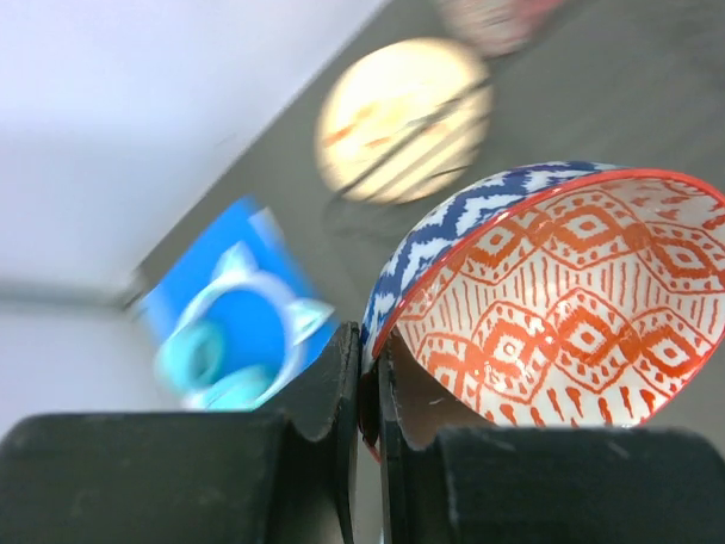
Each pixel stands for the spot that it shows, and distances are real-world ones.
The distance from the spot at <110, 85> to the spot at <265, 28> is 19 centimetres.
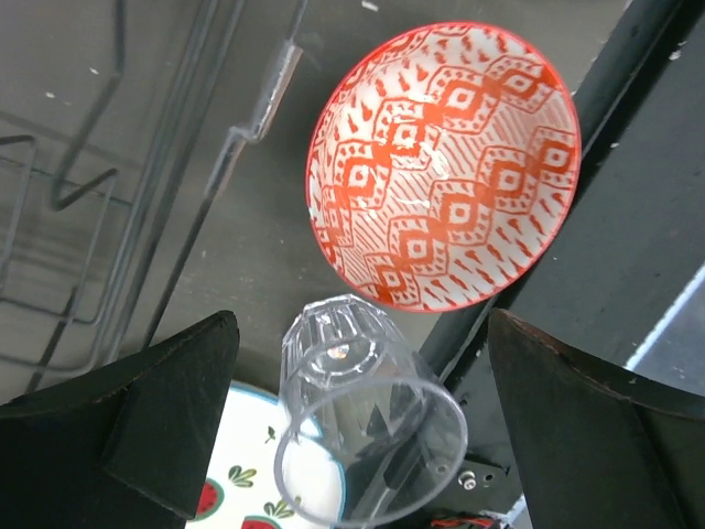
The distance from the spot at <261, 403> to the spot at <641, 119> is 27 centimetres.
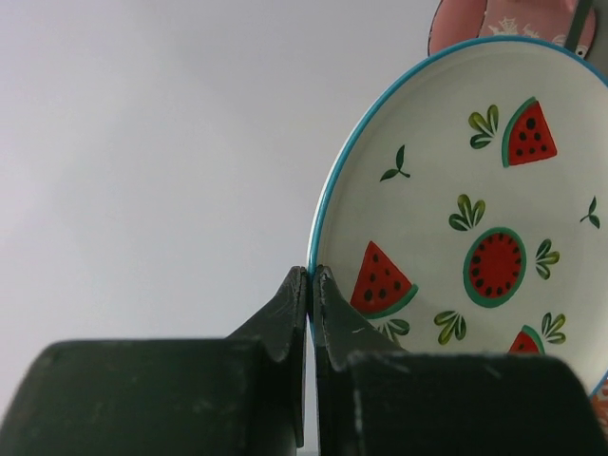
The distance from the spot at <115, 318> to the spot at <193, 156> is 26 centimetres.
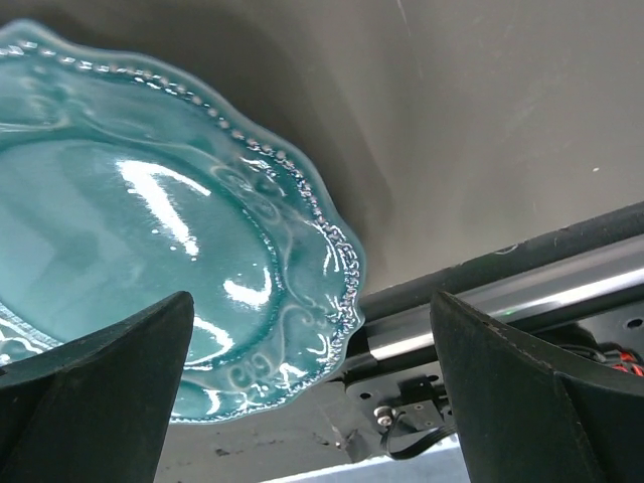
The distance from the spot at <203, 301> to the spot at <231, 327> is 2 centimetres.
